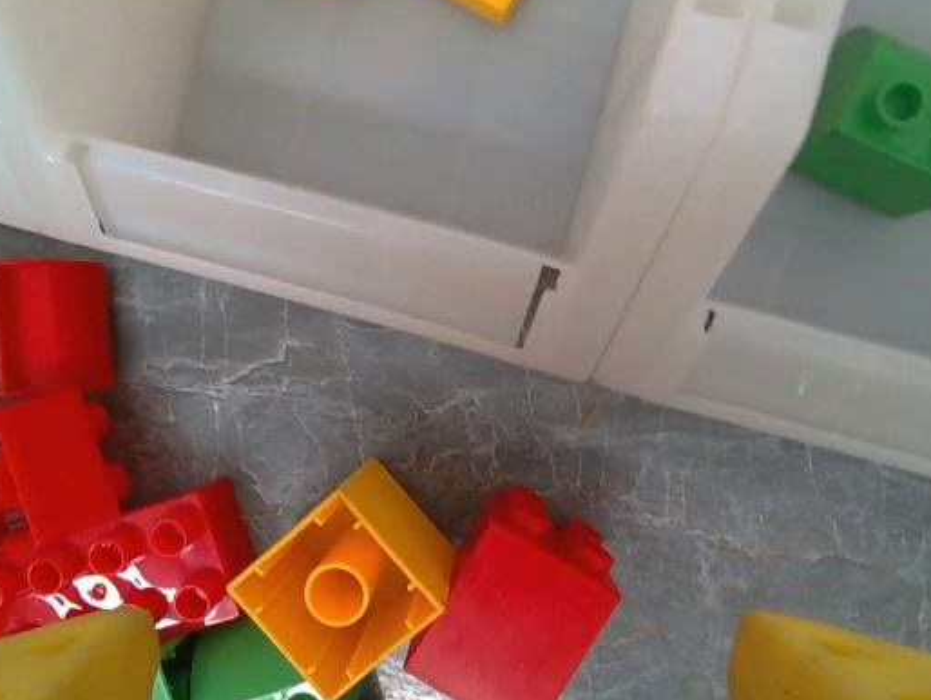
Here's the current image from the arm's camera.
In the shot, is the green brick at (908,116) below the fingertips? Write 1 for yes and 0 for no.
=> 0.
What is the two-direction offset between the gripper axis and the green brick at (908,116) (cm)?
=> Shift it 8.9 centimeters to the right and 5.9 centimeters up.
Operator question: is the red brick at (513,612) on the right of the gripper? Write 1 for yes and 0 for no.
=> 1
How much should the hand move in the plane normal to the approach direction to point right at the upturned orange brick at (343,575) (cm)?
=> The sideways and vertical offset from the gripper's axis to the upturned orange brick at (343,575) is 2.2 centimeters to the left and 3.0 centimeters down.
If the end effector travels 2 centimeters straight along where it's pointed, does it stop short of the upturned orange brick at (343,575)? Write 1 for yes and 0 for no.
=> 1
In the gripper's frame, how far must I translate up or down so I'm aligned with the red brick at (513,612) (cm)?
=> The TCP, moving up or down in the end effector's frame to center on the red brick at (513,612), needs to go 3.6 centimeters down.
